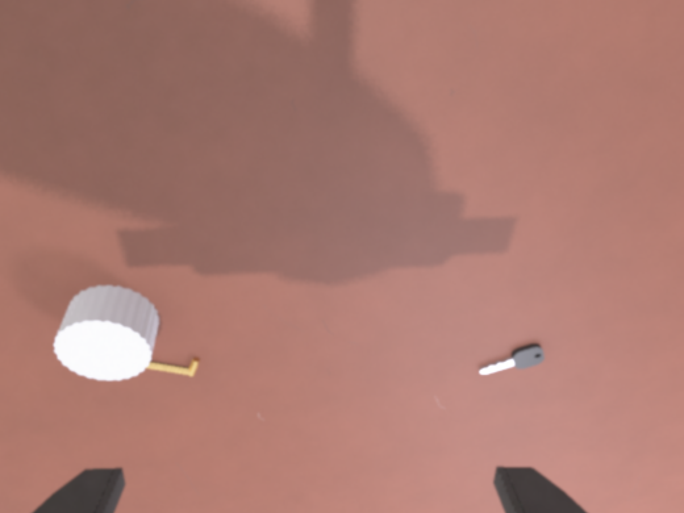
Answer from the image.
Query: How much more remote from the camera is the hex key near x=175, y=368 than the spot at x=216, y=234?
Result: The depth of the hex key near x=175, y=368 exceeds that of the spot at x=216, y=234 by 2.1 inches.
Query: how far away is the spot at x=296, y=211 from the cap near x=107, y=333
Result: In the real scene, the cap near x=107, y=333 and the spot at x=296, y=211 are separated by 4.1 inches, point to point.
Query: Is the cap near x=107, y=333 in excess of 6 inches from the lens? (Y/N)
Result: Y.
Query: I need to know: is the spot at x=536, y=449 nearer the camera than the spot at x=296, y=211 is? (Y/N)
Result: N.
